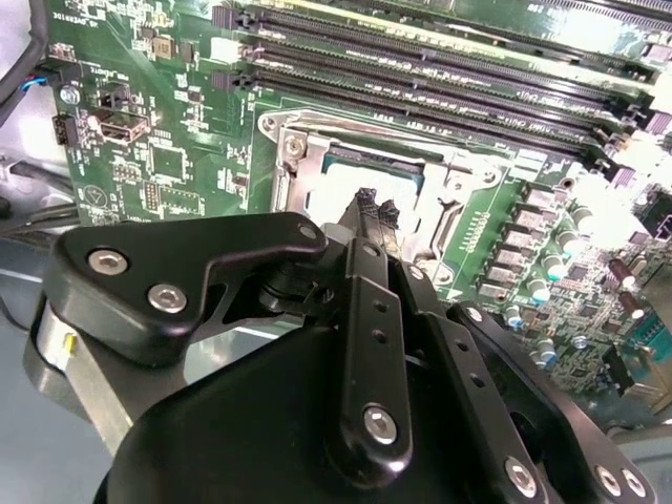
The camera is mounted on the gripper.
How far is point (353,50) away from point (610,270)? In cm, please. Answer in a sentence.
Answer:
That's roughly 15.1 cm.
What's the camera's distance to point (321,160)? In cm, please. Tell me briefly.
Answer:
Depth: 17.3 cm.
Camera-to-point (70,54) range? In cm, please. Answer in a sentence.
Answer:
It's roughly 16.8 cm from the lens.
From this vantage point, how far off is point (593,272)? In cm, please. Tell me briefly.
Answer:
Depth: 19.4 cm.
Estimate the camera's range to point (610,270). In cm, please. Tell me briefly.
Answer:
Depth: 19.0 cm.
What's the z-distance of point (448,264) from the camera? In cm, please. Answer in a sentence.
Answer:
I'd estimate 20.2 cm.
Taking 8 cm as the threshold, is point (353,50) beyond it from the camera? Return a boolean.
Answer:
True
